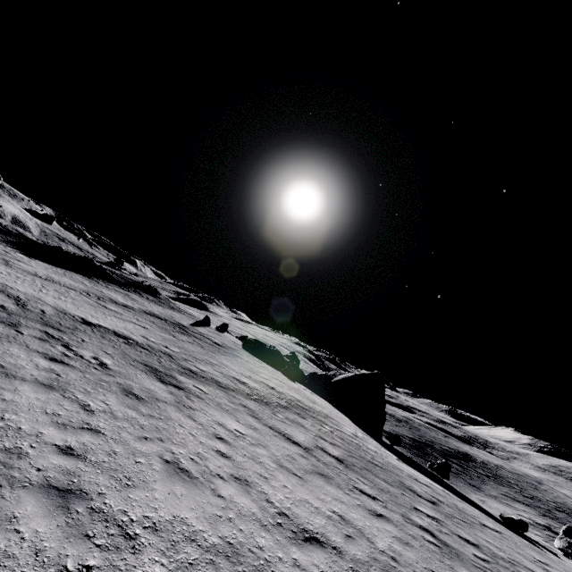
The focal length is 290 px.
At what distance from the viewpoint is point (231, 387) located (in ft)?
54.8

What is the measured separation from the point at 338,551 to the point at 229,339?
33.8 m

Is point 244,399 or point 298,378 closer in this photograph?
point 244,399

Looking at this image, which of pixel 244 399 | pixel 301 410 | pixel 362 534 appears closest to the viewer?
pixel 362 534

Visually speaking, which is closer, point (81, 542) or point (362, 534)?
point (81, 542)

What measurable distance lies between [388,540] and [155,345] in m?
15.6

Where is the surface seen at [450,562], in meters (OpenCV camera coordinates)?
(4.84, 8.12, 8.40)

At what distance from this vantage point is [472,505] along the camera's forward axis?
16578 millimetres

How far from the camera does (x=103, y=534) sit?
4.44 meters

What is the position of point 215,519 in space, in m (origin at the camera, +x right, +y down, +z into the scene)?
(-1.43, 4.77, 5.83)

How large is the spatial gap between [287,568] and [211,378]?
1200cm

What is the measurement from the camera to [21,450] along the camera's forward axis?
5.27 metres

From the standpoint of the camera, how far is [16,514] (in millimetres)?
4125

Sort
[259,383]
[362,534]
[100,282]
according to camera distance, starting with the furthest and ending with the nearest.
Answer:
[100,282]
[259,383]
[362,534]

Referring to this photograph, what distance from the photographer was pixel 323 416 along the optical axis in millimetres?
20297

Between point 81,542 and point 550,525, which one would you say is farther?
point 550,525

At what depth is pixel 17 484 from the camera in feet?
15.0

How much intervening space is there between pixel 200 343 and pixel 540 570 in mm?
24057

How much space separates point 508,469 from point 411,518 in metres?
78.6

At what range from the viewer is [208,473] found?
731cm

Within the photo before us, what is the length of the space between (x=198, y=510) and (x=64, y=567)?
2554mm

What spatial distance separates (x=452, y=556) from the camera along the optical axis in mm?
8805

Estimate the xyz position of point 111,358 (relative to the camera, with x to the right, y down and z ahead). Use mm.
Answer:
(-7474, 3116, 12234)
